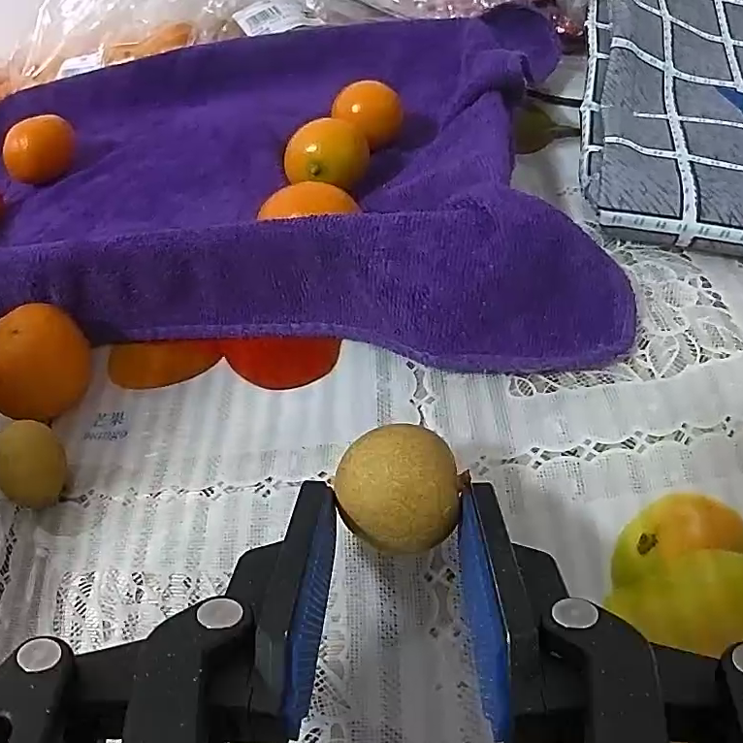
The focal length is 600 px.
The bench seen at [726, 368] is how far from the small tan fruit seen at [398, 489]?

My estimate is 10.9cm.

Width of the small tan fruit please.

Maybe 2.6cm.

